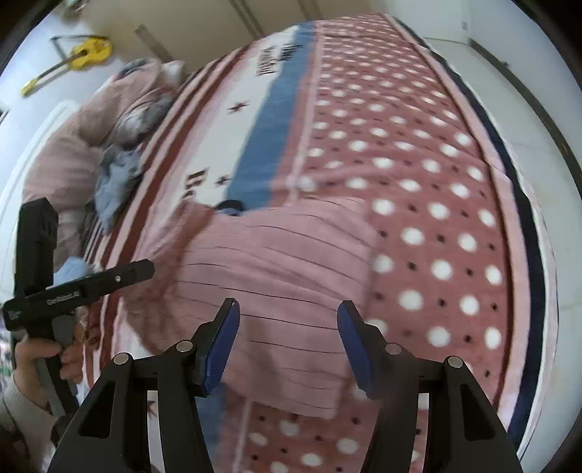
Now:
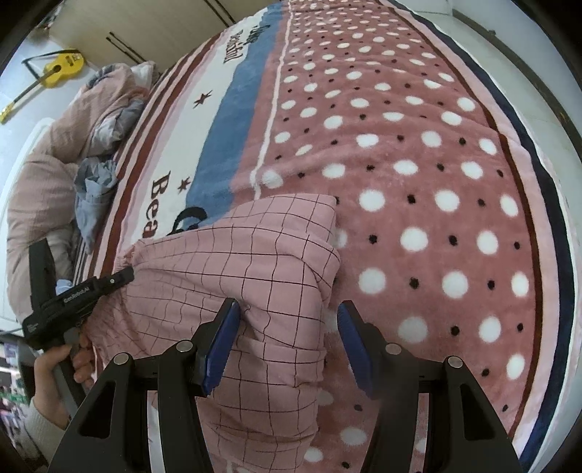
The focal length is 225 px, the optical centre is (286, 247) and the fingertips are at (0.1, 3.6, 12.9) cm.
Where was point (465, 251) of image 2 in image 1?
[448, 248]
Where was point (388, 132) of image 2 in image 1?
[400, 158]
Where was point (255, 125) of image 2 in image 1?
[290, 138]
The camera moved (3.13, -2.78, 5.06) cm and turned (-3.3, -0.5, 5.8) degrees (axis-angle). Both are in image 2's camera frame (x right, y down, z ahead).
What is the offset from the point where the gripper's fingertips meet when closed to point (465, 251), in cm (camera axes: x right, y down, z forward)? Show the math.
In image 1: (448, 248)
Lens distortion: too large to triangulate
Depth by eye ≈ 11.5 cm
Right of the camera ≈ 12.1 cm
Down from the camera ≈ 0.3 cm
Offset = (right, down, depth) − fingertips = (12.1, 0.3, 11.5) − (0.1, 3.6, 12.9) = (12.0, -3.3, -1.4) cm
If I closed now, would that point be between the fingertips? no
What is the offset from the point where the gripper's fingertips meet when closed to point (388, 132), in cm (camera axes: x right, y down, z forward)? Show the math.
In image 1: (400, 158)
Lens distortion: too large to triangulate
Depth by eye ≈ 16.4 cm
Right of the camera ≈ 9.0 cm
Down from the camera ≈ -10.2 cm
Offset = (right, down, depth) − fingertips = (9.0, -10.2, 16.4) − (0.1, 3.6, 12.9) = (8.9, -13.8, 3.5) cm
If I closed now, would that point be between the fingertips? no
